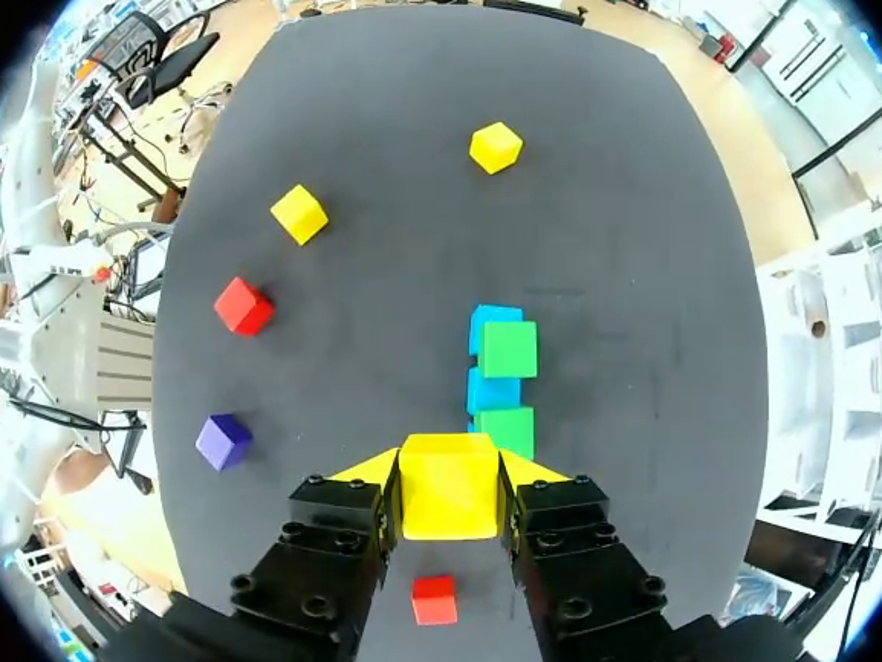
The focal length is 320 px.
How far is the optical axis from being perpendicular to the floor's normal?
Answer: 81 deg
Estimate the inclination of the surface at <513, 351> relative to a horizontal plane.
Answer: 1 deg
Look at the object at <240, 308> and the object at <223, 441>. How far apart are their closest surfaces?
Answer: 6.3 cm
